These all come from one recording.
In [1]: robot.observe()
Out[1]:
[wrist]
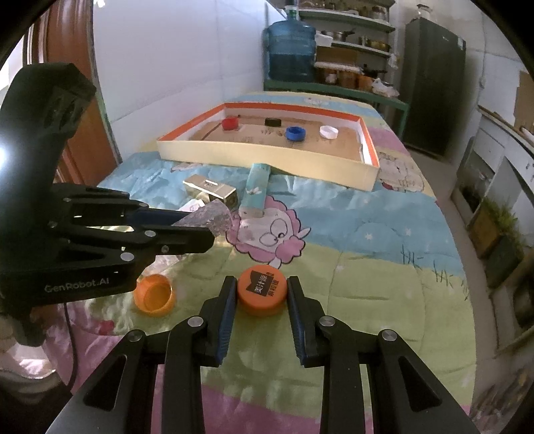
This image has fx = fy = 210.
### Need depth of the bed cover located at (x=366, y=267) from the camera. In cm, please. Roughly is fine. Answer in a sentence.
Measured from the camera, the bed cover located at (x=366, y=267) is 14 centimetres away.

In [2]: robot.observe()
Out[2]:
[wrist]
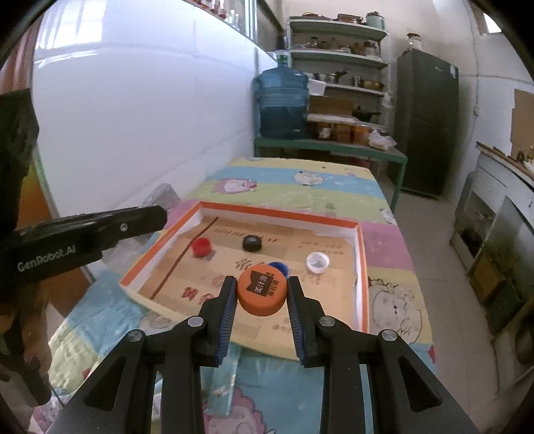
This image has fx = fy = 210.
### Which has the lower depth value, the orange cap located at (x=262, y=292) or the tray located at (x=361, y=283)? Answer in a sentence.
Of the tray located at (x=361, y=283) and the orange cap located at (x=262, y=292), the one nearer the lens is the orange cap.

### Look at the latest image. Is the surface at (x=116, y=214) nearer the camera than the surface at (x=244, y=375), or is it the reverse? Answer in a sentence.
Between the surface at (x=244, y=375) and the surface at (x=116, y=214), the nearer to the camera turns out to be the surface at (x=116, y=214).

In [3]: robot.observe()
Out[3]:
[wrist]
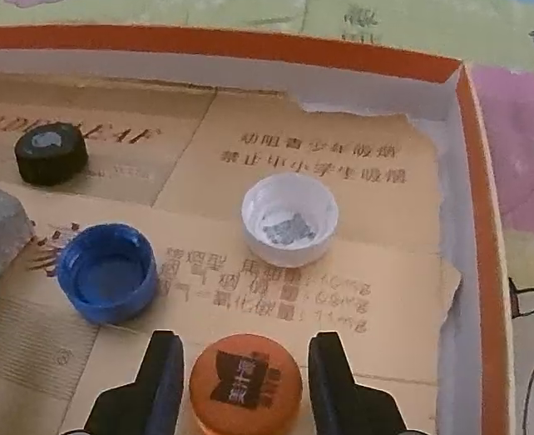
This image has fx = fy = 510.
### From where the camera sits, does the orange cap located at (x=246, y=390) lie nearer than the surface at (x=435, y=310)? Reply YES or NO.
YES

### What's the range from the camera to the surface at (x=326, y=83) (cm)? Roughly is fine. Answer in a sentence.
In this image, the depth of the surface at (x=326, y=83) is roughly 22 centimetres.

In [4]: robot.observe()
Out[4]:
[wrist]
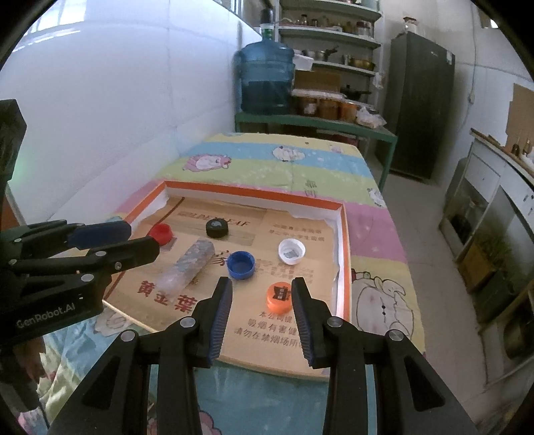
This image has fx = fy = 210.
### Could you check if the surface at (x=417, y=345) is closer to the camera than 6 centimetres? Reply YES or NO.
NO

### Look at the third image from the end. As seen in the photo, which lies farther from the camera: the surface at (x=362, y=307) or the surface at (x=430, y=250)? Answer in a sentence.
Measured from the camera, the farther of the surface at (x=362, y=307) and the surface at (x=430, y=250) is the surface at (x=430, y=250).

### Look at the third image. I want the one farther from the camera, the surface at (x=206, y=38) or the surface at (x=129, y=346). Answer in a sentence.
When the surface at (x=206, y=38) and the surface at (x=129, y=346) are compared by camera distance, the farther is the surface at (x=206, y=38).

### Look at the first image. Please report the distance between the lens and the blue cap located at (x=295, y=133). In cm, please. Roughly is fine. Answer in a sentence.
The camera sees the blue cap located at (x=295, y=133) at a depth of 28 centimetres.

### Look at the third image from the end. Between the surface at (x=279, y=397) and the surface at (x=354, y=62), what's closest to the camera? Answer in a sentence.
In the comparison between the surface at (x=279, y=397) and the surface at (x=354, y=62), the closer to the camera is the surface at (x=279, y=397).

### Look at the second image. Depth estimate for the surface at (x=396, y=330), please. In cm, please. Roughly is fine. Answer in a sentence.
From where the picture was taken, the surface at (x=396, y=330) is about 19 centimetres away.

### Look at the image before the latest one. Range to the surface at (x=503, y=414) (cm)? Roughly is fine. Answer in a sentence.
The surface at (x=503, y=414) appears at a camera distance of 10 centimetres.

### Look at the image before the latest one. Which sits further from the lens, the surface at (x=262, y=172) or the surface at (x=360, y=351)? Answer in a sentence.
For the surface at (x=360, y=351) versus the surface at (x=262, y=172), the deeper object is the surface at (x=262, y=172).

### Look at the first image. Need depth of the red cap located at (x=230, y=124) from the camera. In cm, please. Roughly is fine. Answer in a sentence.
From where the picture was taken, the red cap located at (x=230, y=124) is about 32 centimetres away.

